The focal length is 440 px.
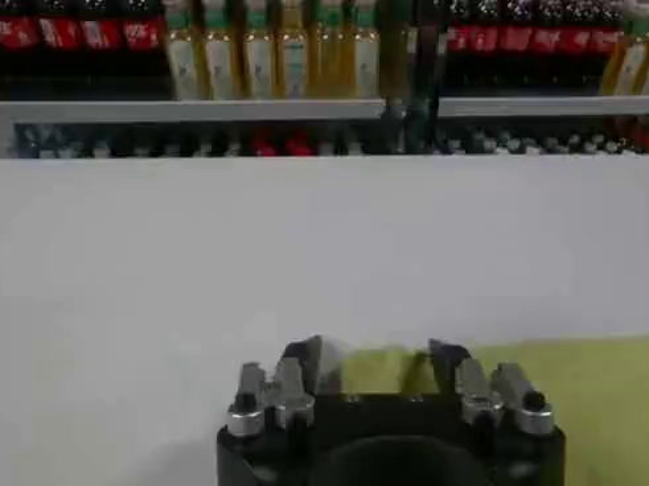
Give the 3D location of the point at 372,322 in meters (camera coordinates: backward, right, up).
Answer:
(-0.248, 0.028, -0.046)

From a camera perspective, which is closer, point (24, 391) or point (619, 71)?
point (24, 391)

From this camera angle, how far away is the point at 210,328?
0.247 meters

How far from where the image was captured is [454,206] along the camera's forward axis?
1.192 feet

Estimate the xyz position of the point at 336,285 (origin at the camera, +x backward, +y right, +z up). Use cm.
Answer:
(-27.7, 0.8, -2.7)

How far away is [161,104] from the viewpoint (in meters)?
0.863

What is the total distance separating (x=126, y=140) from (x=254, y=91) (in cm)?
37.6

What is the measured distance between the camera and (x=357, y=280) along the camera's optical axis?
0.924ft

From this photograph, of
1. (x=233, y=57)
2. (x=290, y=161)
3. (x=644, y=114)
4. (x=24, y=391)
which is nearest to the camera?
(x=24, y=391)

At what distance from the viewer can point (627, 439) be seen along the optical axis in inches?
7.24

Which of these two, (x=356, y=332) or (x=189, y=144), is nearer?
(x=356, y=332)

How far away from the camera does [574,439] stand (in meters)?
0.184

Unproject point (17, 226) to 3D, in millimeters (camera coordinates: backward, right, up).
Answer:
(-343, -232, 12)

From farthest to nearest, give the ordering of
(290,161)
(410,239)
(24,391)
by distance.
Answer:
(290,161) → (410,239) → (24,391)

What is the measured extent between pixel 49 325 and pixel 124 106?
2.345 feet

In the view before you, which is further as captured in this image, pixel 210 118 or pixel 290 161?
pixel 210 118

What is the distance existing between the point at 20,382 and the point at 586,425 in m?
0.269

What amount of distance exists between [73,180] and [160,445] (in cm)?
31.1

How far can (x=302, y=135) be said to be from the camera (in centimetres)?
102.5

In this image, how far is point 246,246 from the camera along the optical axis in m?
0.317

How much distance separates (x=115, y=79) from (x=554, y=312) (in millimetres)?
903

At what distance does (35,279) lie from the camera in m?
0.287

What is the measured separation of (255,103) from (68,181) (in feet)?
1.740
